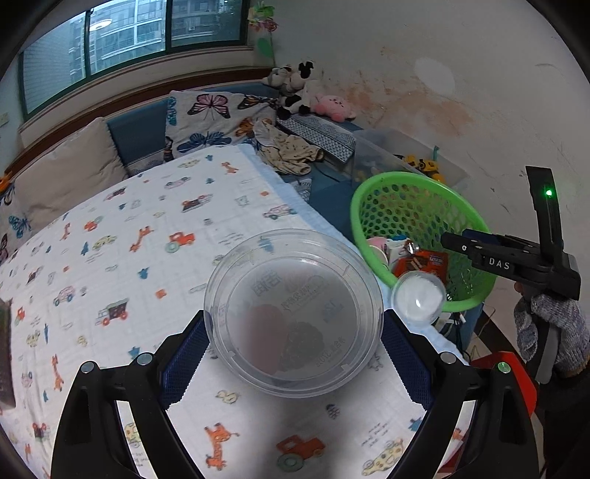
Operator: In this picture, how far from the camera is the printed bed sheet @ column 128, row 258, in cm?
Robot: 25.7
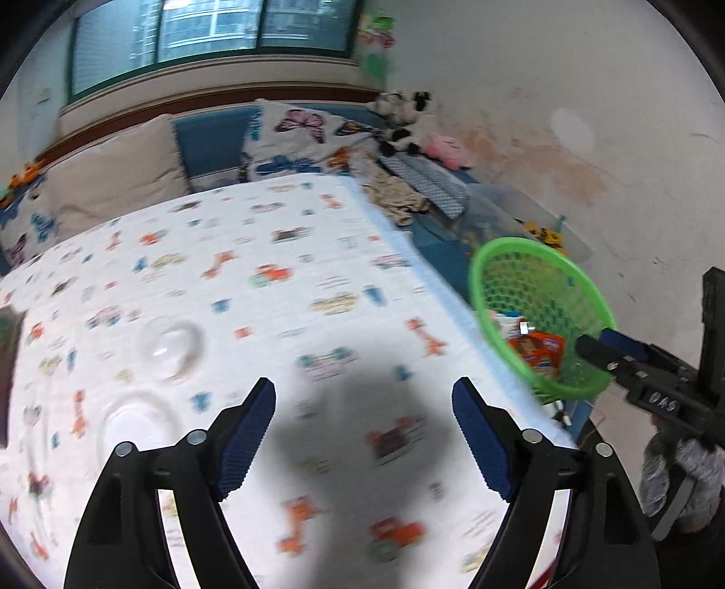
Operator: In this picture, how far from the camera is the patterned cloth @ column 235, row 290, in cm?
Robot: 28.3
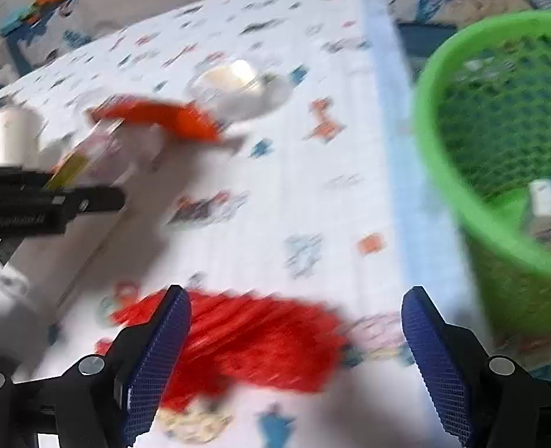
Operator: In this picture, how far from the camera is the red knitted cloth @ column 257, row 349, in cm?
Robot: 16.0
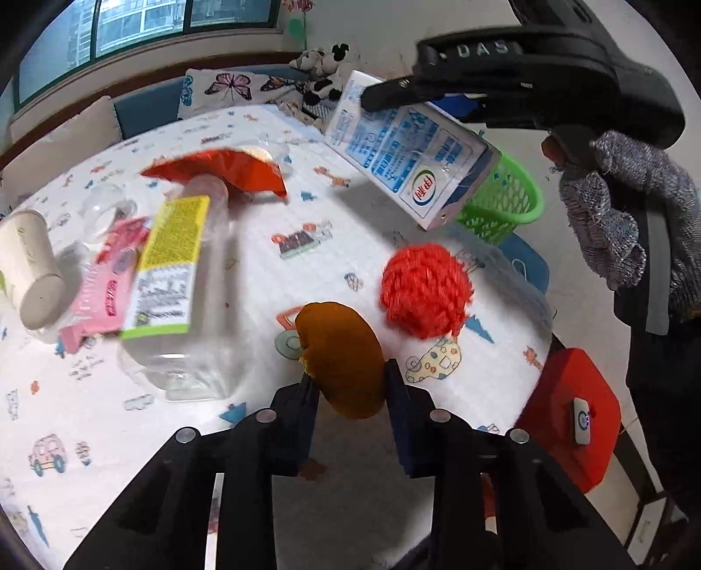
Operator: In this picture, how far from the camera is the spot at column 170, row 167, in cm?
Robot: 14.5
